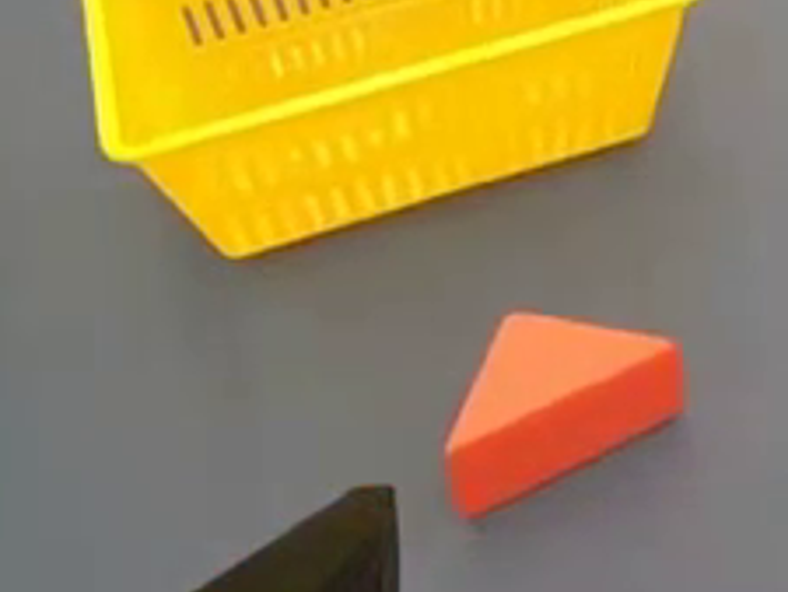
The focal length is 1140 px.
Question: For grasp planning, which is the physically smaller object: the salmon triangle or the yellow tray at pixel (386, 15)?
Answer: The salmon triangle.

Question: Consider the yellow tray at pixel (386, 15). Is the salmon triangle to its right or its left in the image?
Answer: Right.

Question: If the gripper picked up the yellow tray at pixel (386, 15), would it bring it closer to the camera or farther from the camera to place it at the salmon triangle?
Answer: Closer.

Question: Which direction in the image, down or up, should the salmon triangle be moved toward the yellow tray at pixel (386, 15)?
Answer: Up.

